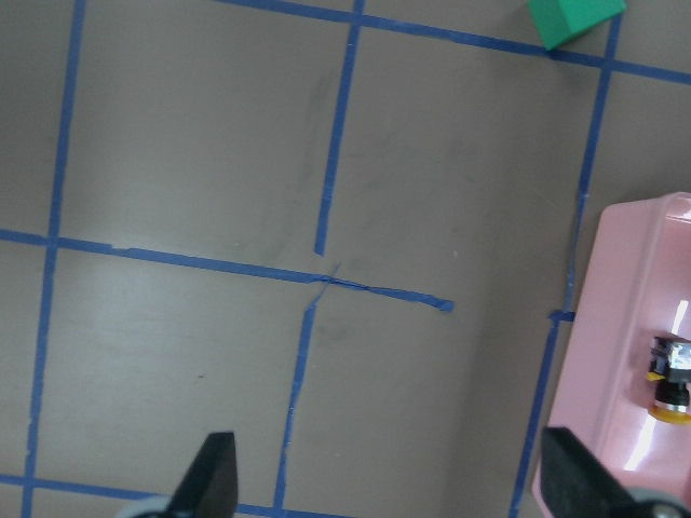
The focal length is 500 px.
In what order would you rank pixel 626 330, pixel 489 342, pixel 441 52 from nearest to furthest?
pixel 626 330, pixel 441 52, pixel 489 342

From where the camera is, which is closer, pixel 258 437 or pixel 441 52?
pixel 441 52

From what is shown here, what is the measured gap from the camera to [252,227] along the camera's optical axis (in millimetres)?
464

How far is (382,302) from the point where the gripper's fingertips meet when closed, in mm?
318

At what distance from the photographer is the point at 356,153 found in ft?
1.505

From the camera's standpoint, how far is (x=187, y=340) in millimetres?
475

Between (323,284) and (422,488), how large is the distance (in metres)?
0.230

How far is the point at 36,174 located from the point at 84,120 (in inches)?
2.61

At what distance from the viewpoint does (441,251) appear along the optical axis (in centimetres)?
47.3

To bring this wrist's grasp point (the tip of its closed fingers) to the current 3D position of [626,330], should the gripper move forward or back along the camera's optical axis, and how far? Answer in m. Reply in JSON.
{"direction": "forward", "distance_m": 0.229}

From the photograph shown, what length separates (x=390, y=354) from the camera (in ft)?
1.585

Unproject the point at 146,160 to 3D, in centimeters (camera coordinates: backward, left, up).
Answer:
(-45.3, 18.1, 9.1)

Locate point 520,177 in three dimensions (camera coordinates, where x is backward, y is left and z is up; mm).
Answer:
(-467, -162, 77)

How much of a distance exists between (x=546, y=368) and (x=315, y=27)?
387 mm

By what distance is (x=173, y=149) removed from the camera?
453 millimetres

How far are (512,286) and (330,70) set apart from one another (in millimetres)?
262

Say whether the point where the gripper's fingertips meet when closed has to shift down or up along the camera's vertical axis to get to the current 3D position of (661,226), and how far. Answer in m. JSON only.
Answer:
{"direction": "up", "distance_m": 0.084}

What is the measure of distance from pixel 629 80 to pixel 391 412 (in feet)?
1.258

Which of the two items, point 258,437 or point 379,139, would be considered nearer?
point 379,139

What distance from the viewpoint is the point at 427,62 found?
451 millimetres

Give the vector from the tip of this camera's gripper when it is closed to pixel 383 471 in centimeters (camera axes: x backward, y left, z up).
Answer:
(-33.7, -2.4, -15.1)

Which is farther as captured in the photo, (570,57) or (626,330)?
(570,57)

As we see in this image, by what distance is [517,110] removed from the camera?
0.459 m

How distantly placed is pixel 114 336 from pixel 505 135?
40.9 centimetres

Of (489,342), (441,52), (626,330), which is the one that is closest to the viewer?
(626,330)

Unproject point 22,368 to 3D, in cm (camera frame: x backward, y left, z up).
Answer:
(-47.2, 30.7, -10.2)

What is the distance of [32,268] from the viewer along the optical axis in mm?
461
